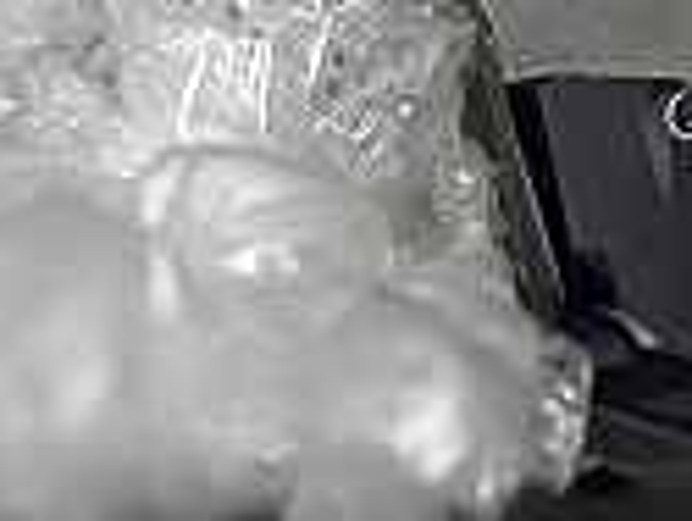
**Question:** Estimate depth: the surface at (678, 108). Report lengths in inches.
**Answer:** 21.2 in.

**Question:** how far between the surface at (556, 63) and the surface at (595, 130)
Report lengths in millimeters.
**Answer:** They're about 391 mm apart.

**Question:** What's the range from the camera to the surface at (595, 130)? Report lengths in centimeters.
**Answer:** 52.6 cm or so.

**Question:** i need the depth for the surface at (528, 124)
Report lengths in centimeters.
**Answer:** Close to 53.2 cm.

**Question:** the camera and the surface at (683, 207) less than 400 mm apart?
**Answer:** No

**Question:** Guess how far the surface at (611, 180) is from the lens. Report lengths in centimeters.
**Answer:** It's 51.9 cm away.

